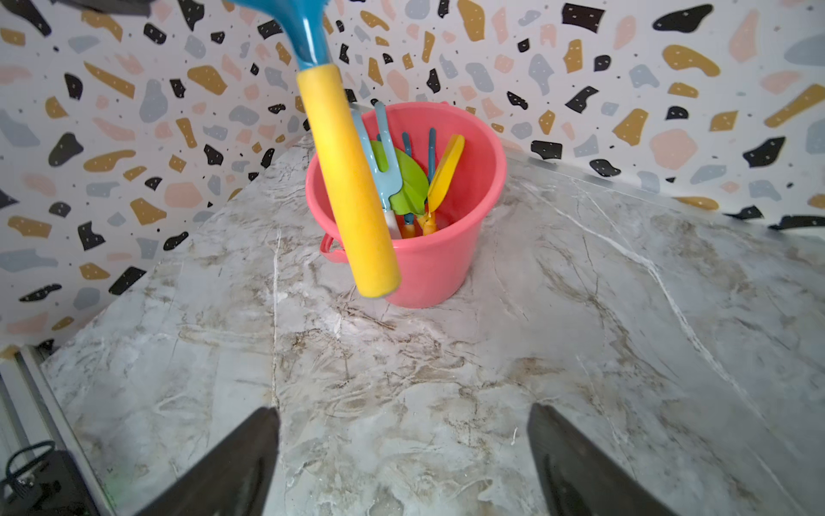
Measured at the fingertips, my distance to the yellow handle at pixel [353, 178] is 9.6 cm.
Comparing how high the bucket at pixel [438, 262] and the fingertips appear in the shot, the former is higher.
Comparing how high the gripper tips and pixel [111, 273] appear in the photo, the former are lower.
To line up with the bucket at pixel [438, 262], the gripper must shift right.
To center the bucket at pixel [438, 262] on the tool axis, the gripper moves 3.1 cm to the right and 5.0 cm down.
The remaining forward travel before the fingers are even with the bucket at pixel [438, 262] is 19.9 cm.
